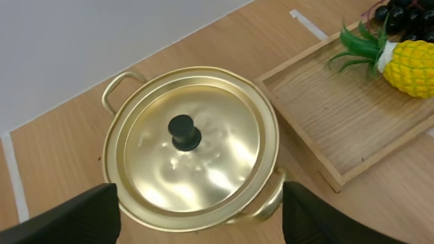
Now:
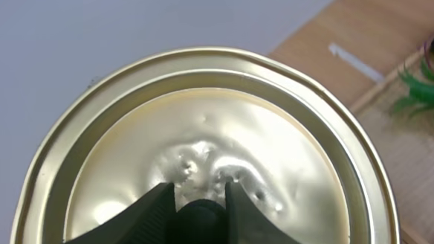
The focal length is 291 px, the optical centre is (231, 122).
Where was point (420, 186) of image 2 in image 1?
[341, 127]
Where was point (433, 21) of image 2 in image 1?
[384, 2]
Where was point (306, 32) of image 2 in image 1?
out of view
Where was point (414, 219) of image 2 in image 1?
[330, 153]
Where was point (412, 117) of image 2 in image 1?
[348, 73]
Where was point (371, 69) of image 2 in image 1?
[322, 33]
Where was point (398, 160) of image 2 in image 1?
[328, 105]
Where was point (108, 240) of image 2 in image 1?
on the gripper
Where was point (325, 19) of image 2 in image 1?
out of view
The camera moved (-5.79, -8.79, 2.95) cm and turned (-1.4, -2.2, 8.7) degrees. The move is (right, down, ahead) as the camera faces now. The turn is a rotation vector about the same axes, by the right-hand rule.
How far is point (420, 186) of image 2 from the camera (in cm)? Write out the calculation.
Same point in image 1: (341, 127)
Lens distortion: small
Corrected for the turn = (341, 127) rotated by (1.4, 2.2, -8.7) degrees = (353, 102)
Disparity in y = 102 - 186 = -84 px
Pixels from centre = 102 - 122 = -20 px
Depth = (focal length * move down - pixels from centre * move ahead) / disparity = (291 * (-8.79) - (-20) * 2.95) / (-84) = (-2557.89 - (-59)) / (-84) = -2498.89 / (-84) = 29.7 cm
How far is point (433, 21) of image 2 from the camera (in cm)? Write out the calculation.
Same point in image 1: (384, 2)
Lens distortion: small
Corrected for the turn = (384, 2) rotated by (1.4, 2.2, -8.7) degrees = (379, -32)
Disparity in x = 379 - 433 = -54 px
Pixels from centre = 379 - 231 = 148 px
Depth = (focal length * move right - pixels from centre * move ahead) / disparity = (291 * (-5.79) - 148 * 2.95) / (-54) = (-1684.89 - 436.6) / (-54) = -2121.49 / (-54) = 39.3 cm
